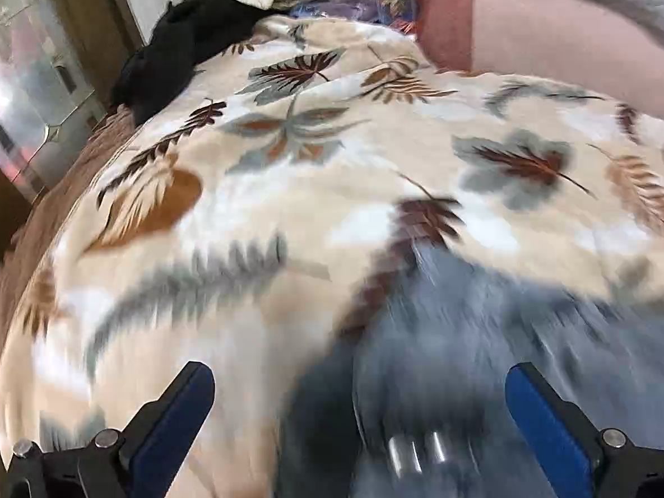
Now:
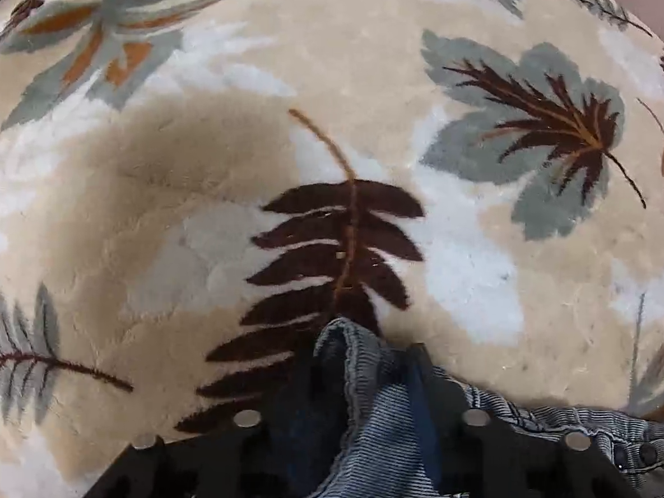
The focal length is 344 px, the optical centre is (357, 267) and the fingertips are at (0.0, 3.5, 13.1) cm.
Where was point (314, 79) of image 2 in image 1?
[405, 161]
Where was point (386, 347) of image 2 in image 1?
[454, 256]
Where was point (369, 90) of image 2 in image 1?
[430, 163]
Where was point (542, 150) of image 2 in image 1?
[517, 178]
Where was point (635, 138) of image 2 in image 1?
[582, 164]
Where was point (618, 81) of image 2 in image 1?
[572, 138]
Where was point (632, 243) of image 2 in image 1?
[585, 215]
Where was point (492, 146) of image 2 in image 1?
[491, 179]
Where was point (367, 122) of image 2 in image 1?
[432, 176]
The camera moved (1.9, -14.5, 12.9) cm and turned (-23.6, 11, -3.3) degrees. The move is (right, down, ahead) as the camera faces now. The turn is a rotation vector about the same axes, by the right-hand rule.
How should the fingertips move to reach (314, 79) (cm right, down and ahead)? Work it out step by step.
In image 1: (405, 161)
Lens distortion: too large to triangulate
Estimated depth ~ 13.6 cm
Right of the camera ~ -1.9 cm
Down from the camera ~ -8.4 cm
From the fingertips = (right, down, depth) - fingertips = (-1.9, -8.4, 13.6) - (0.0, 3.5, 13.1) = (-1.9, -11.9, 0.5) cm
Between the fingers? no
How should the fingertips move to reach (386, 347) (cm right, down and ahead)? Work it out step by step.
In image 1: (454, 256)
Lens distortion: small
With the camera's turn undone = (454, 256) rotated by (23.6, -11, 3.3) degrees = (396, 111)
Disparity in y = 111 - 347 = -236 px
Pixels from centre = 111 - 267 = -156 px
Depth = (focal length * move down - pixels from centre * move ahead) / disparity = (344 * (-14.5) - (-156) * 12.9) / (-236) = (-4988 - (-2012.4)) / (-236) = -2975.6 / (-236) = 12.6 cm
Right of the camera = (x - centre x) * depth / focal length = (386 - 357) * 12.6 / 344 = 1.1 cm
Down from the camera = (y - centre y) * depth / focal length = (347 - 267) * 12.6 / 344 = 2.9 cm
From the fingertips = (right, down, depth) - fingertips = (1.1, 2.9, 12.6) - (0.0, 3.5, 13.1) = (1.1, -0.6, -0.5) cm
Between the fingers? yes
